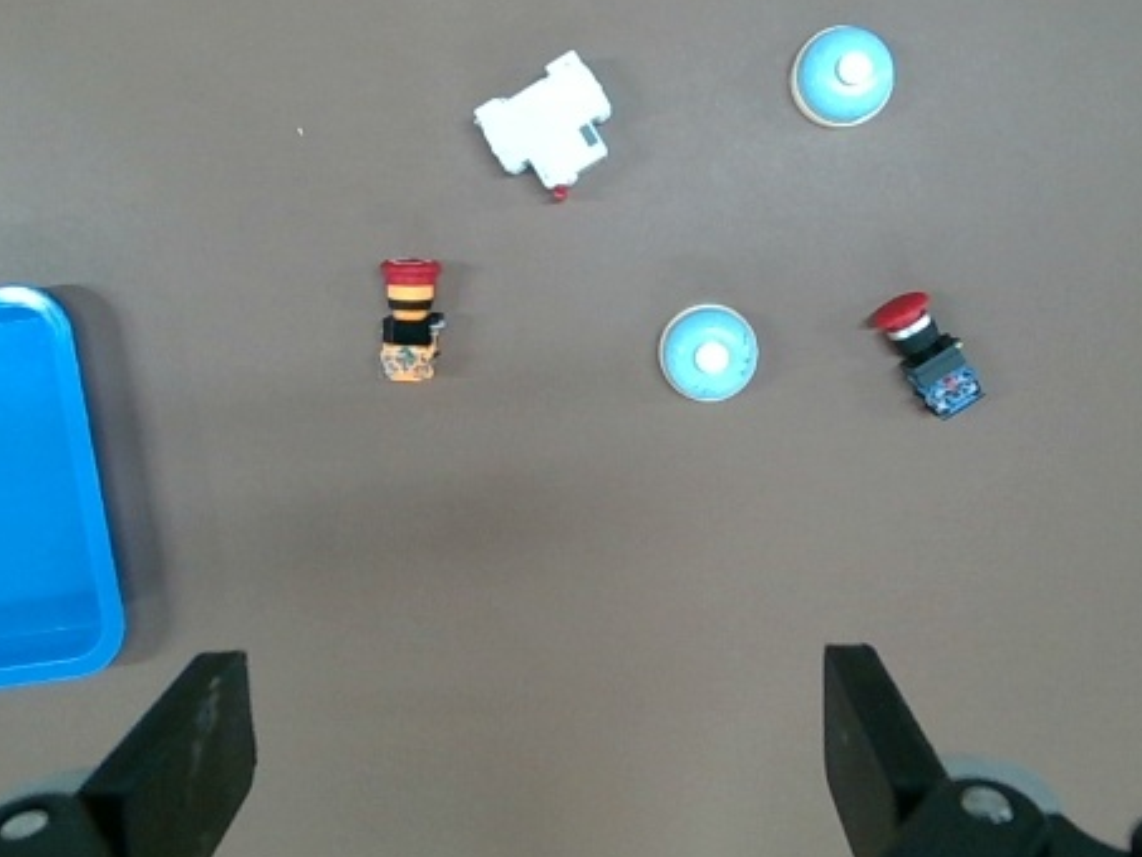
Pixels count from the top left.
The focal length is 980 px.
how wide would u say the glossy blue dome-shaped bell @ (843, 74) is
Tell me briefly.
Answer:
0.06 metres or so.
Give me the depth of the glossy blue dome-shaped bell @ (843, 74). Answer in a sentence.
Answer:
The glossy blue dome-shaped bell @ (843, 74) sits about 0.60 metres away.
